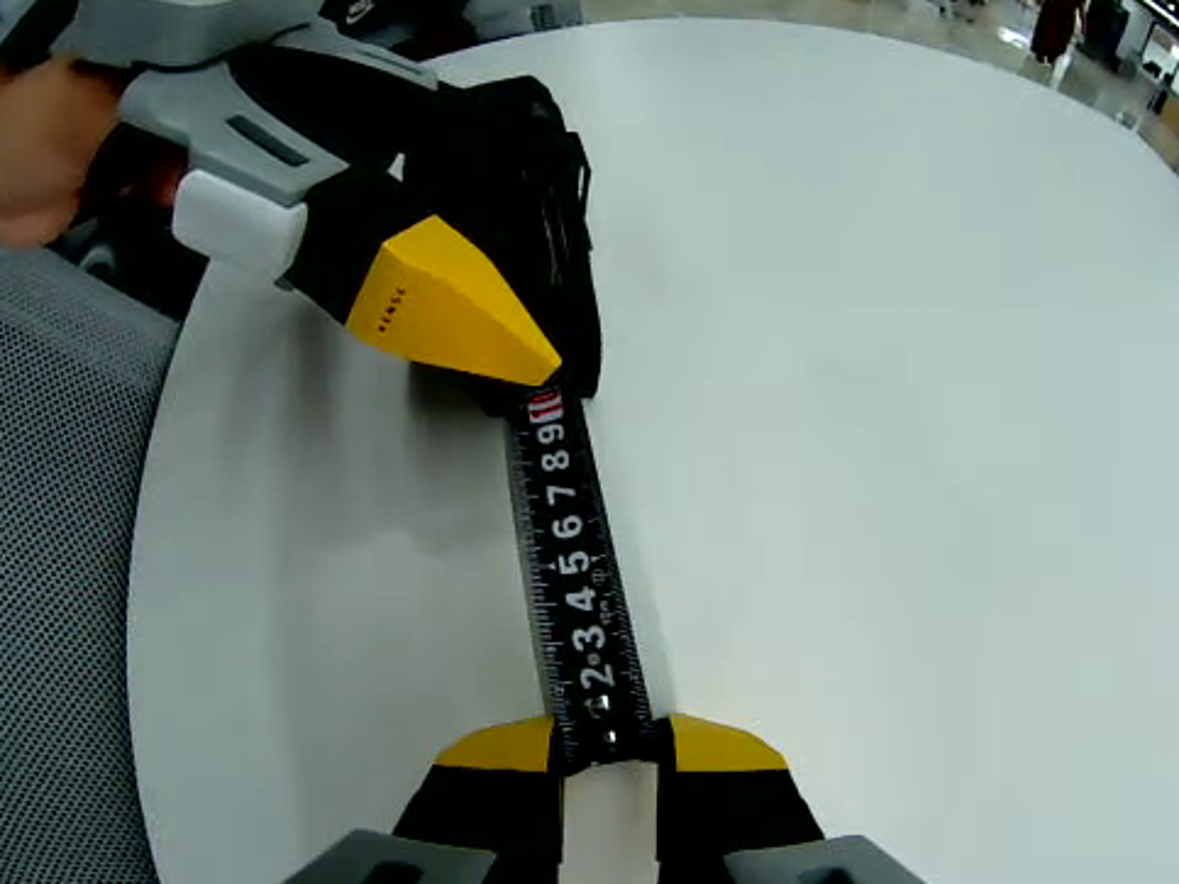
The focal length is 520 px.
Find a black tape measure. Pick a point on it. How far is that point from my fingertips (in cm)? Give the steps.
Where the fingertips would meet: pixel (628, 696), depth ≈ 12.5 cm
Black tape measure: pixel (589, 658), depth ≈ 10.9 cm
Ahead = object depth − fingertip depth = 10.9 − 12.5 = -1.6 cm
Right of the fingertips ≈ -0.9 cm
Down from the fingertips ≈ -1.8 cm
Distance = √(ahead² + right² + down²) = √((-1.6)² + (-0.9)² + (-1.8)²) = 2.6 cm
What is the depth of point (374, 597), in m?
0.143
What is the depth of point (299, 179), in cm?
8.8
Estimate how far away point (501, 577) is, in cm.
14.4
